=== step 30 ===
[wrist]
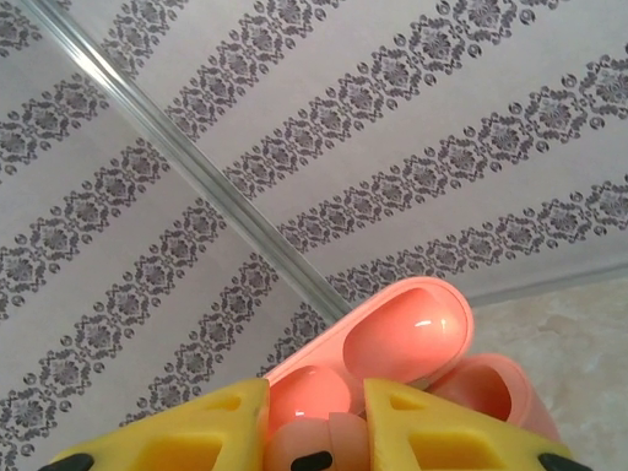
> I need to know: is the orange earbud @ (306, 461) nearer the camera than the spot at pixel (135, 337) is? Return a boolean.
true
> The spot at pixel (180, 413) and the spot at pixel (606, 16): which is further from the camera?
Farther: the spot at pixel (606, 16)
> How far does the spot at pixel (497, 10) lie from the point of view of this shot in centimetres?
It's 46.4cm away.
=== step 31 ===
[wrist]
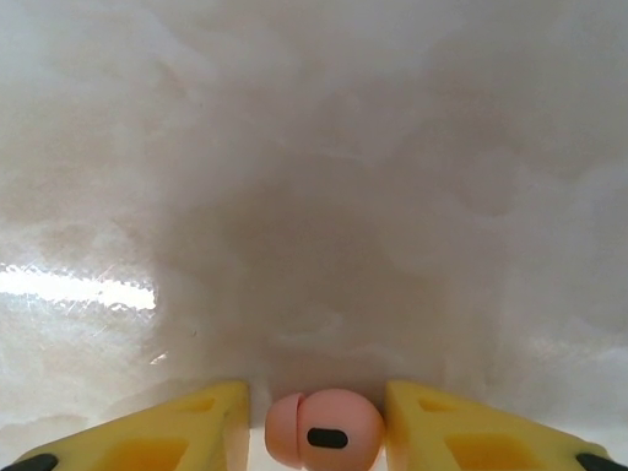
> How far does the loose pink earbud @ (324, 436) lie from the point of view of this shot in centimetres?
Close to 8.6cm.
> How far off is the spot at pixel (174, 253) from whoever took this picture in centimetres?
Roughly 8.3cm from the viewpoint.
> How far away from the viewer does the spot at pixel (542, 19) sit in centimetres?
6.8cm from the camera.
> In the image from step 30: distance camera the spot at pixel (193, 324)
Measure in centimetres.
Its depth is about 75.6cm.
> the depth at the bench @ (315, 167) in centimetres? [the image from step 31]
Somewhere near 7.7cm.
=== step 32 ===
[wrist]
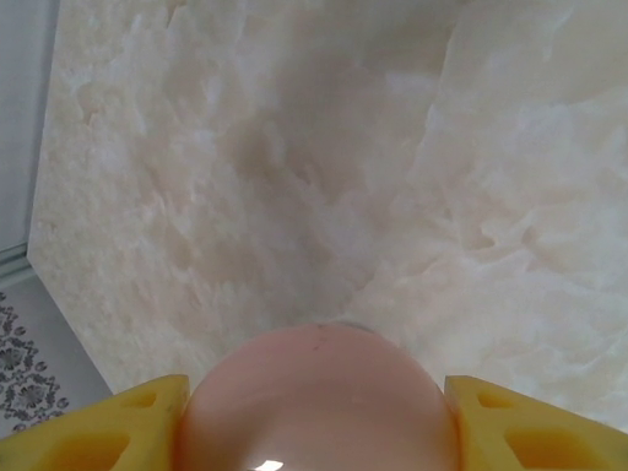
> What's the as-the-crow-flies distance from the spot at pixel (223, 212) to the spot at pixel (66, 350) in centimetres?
Straight line: 50.8cm.
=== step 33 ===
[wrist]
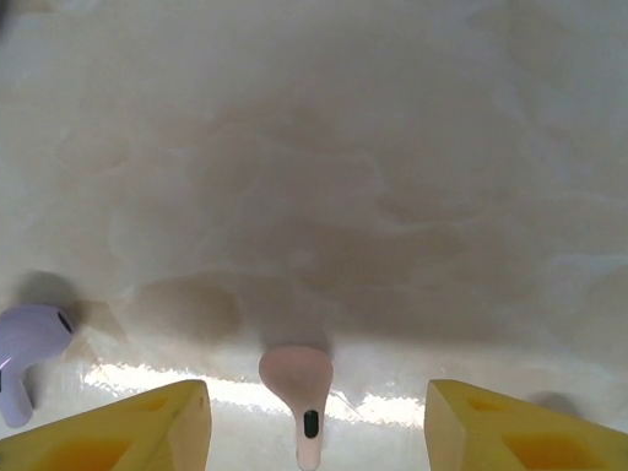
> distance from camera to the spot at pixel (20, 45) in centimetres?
Approximately 10.1cm.
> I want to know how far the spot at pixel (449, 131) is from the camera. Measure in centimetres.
10.2cm.
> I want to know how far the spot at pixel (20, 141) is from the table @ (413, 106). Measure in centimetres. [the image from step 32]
Roughly 48.4cm in a straight line.
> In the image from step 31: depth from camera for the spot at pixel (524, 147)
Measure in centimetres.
7.6cm.
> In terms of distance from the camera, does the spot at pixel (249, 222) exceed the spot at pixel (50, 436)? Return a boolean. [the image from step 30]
true
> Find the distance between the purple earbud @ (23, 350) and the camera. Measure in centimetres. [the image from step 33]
Approximately 10.5cm.
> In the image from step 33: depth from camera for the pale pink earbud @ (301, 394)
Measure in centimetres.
Approximately 10.6cm.
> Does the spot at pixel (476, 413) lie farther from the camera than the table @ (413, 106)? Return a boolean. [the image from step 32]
false
